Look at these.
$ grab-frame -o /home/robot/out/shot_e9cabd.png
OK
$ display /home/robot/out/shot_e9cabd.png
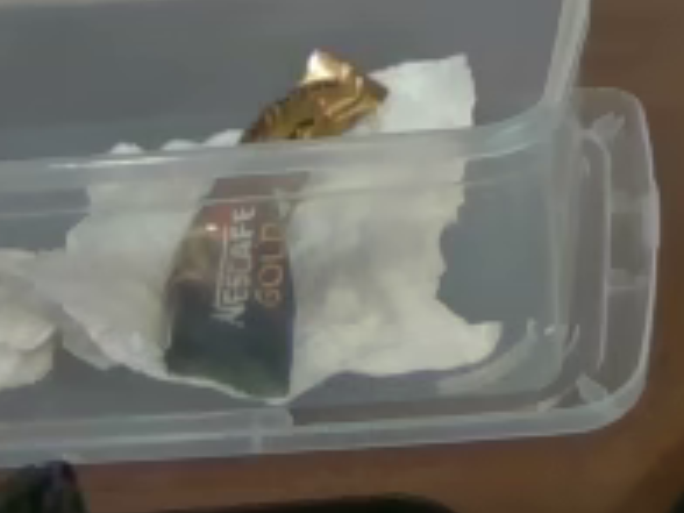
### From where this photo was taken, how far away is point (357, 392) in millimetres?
360

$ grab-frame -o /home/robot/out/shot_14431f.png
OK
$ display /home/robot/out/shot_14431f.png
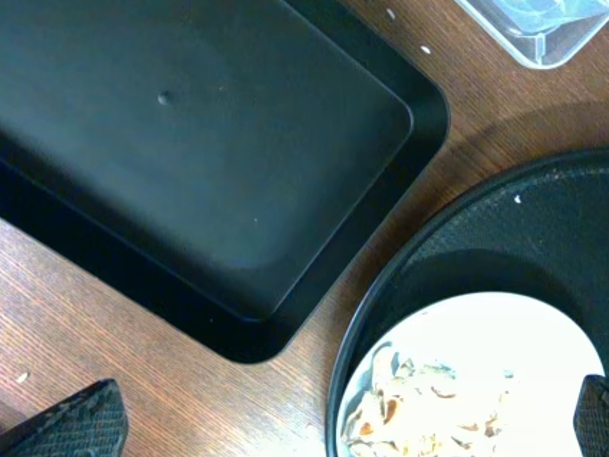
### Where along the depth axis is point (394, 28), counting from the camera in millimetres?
272

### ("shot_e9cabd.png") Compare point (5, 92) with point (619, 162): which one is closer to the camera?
point (619, 162)

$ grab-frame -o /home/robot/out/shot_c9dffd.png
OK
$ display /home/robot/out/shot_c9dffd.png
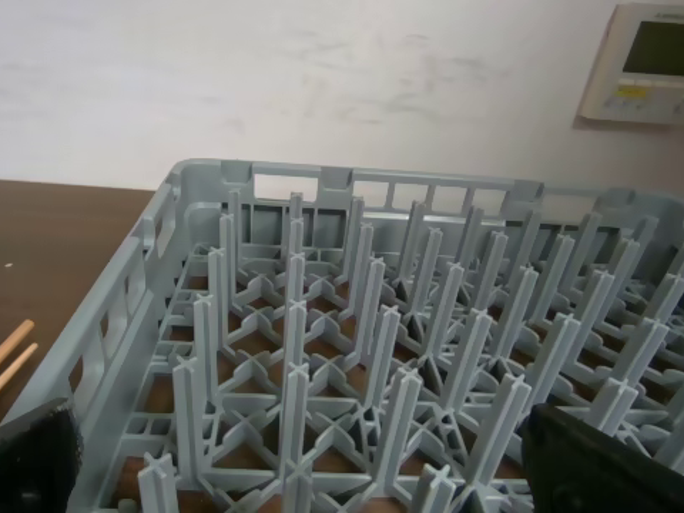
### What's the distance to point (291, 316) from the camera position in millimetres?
262

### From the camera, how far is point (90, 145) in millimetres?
573

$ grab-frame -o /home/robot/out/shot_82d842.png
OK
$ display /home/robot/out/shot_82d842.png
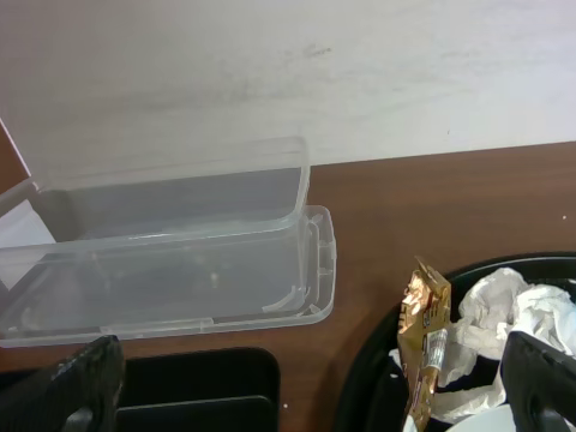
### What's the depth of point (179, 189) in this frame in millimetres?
484

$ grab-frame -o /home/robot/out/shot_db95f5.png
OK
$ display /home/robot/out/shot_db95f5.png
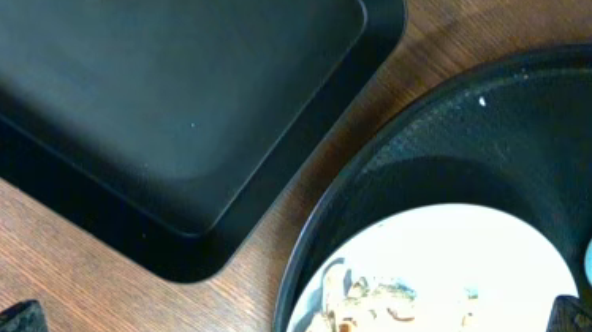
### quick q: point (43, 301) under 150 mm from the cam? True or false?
false

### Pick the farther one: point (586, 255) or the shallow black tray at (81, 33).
point (586, 255)

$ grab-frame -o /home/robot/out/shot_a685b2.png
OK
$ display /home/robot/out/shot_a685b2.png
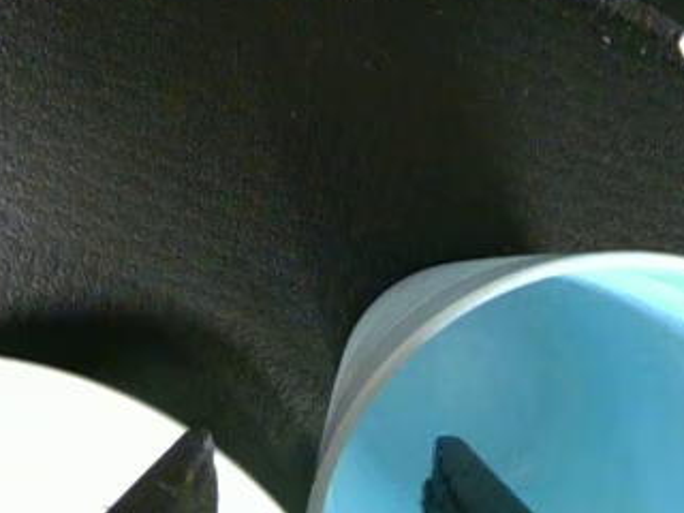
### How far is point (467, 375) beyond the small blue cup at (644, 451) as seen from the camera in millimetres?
34

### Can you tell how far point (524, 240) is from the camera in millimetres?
171

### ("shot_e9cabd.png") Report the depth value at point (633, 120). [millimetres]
457

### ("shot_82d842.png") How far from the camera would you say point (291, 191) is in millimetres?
466

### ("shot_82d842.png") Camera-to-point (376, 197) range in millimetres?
510

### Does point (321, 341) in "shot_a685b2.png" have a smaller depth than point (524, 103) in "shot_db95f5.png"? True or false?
true

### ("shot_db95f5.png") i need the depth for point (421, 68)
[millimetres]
294

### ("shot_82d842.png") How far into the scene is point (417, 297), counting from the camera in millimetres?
277

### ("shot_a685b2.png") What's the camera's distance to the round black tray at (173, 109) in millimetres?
162

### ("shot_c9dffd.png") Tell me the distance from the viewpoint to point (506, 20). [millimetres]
562

